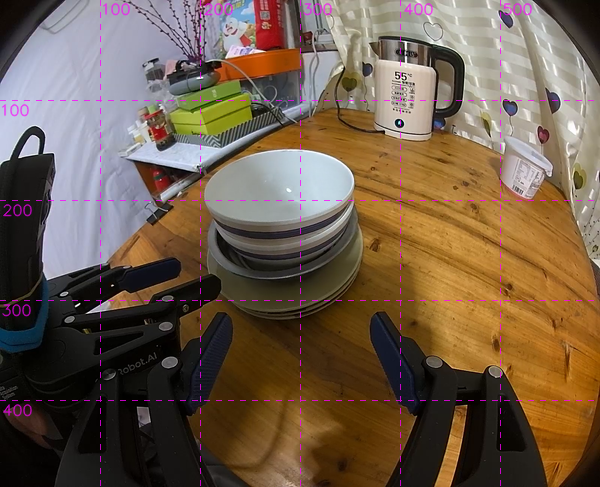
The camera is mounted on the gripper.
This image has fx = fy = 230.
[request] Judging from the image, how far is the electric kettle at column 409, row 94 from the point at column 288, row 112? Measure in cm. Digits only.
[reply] 40.7
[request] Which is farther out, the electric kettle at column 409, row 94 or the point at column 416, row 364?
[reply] electric kettle at column 409, row 94
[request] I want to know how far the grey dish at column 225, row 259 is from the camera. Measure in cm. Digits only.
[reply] 16.9
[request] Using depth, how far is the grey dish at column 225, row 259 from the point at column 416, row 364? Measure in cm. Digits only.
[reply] 14.5
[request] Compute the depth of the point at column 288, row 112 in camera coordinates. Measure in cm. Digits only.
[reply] 63.2
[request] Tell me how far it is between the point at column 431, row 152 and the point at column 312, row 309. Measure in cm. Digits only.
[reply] 41.1
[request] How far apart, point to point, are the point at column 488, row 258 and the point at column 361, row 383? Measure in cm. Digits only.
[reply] 20.8
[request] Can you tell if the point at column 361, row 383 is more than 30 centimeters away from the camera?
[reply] Nope
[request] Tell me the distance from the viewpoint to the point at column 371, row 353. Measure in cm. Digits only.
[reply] 16.9
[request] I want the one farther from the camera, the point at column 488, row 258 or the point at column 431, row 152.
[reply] point at column 431, row 152
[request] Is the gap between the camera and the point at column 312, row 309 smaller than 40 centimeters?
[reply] Yep
